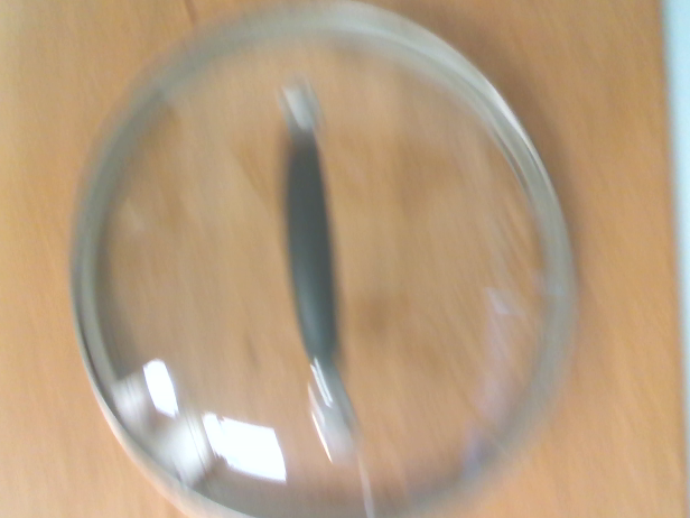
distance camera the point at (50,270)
It's roughly 253mm from the lens.

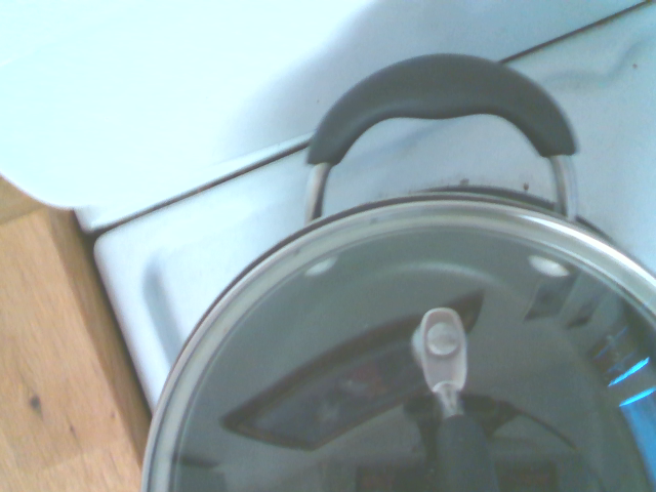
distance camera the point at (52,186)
It's roughly 257mm from the lens.

